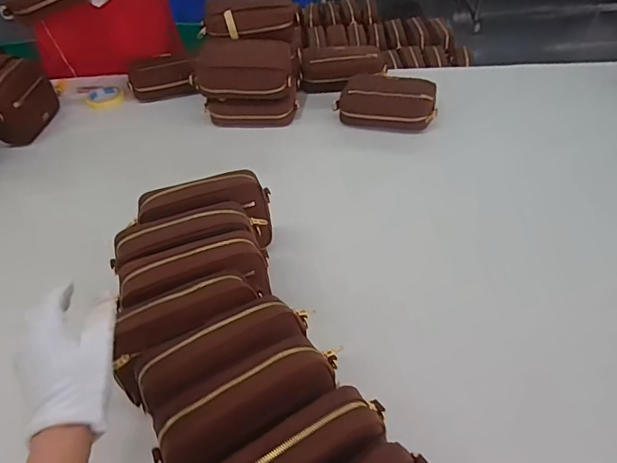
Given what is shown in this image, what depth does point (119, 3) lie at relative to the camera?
1.095m

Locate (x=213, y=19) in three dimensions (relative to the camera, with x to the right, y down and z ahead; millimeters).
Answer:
(-199, -425, 961)

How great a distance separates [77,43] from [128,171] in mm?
299

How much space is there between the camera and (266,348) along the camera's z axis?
1.506 feet

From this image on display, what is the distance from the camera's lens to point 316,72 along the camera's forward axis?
105.0 cm

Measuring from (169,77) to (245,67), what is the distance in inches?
10.29

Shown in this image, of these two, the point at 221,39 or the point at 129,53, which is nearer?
the point at 221,39

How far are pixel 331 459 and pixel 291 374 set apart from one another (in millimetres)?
90

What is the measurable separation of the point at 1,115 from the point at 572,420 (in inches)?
68.61

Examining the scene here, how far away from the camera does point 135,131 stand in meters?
1.128

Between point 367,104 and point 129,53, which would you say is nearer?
point 367,104

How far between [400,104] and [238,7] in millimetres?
382

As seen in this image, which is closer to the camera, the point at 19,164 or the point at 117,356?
the point at 117,356

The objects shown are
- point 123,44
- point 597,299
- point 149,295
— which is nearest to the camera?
point 149,295

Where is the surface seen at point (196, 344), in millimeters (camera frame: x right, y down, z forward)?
(-118, 119, 438)

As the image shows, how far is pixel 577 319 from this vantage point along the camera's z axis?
51.52 inches

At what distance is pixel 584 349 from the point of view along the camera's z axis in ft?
4.277

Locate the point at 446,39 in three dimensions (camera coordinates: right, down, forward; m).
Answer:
(0.396, -0.546, 1.388)

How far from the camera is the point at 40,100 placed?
0.988 meters

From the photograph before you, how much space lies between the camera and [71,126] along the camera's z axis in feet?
3.455

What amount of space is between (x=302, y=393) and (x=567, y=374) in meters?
1.263

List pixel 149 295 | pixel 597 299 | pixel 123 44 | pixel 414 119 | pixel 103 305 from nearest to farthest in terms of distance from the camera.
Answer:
pixel 103 305, pixel 149 295, pixel 414 119, pixel 123 44, pixel 597 299

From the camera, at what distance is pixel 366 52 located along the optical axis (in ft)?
3.473
